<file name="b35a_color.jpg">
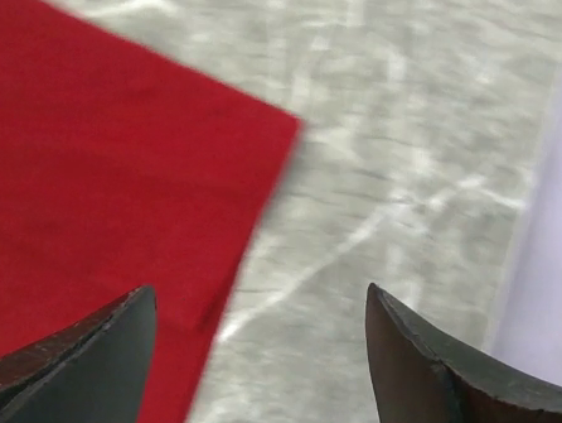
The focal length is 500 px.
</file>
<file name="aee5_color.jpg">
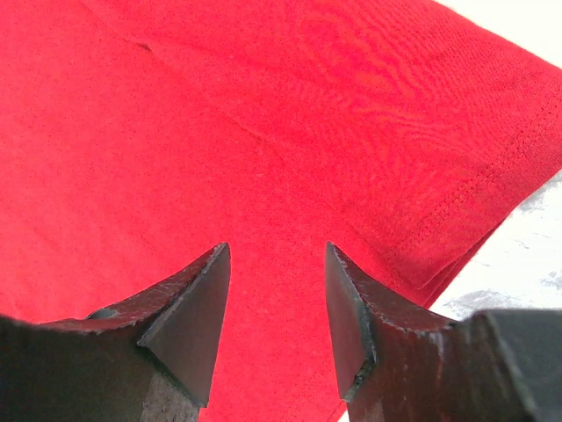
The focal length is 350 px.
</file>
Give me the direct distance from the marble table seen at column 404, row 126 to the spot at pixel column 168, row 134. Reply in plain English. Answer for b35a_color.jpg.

roughly 137 mm

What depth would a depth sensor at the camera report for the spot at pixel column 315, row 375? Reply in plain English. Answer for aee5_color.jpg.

Its depth is about 230 mm.

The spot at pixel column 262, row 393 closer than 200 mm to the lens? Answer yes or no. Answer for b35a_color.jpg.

No.

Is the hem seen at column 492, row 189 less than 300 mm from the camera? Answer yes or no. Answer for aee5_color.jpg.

Yes.

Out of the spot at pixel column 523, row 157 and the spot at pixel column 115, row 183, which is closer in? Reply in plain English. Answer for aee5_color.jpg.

the spot at pixel column 523, row 157

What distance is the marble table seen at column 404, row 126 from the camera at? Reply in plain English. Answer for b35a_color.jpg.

Somewhere near 294 mm.

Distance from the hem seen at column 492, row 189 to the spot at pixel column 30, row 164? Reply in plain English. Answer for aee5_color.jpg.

It comes to 328 mm.

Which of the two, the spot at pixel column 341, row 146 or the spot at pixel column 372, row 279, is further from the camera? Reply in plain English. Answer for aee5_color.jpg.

I think the spot at pixel column 341, row 146.

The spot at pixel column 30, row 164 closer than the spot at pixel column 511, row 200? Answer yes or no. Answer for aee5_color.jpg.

No.

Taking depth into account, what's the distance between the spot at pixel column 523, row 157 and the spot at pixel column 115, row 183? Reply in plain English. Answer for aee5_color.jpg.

It's about 256 mm.

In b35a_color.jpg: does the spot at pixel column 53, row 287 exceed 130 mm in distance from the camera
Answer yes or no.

Yes.

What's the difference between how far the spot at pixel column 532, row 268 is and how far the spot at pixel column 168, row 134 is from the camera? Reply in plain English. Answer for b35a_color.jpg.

62 mm, approximately.

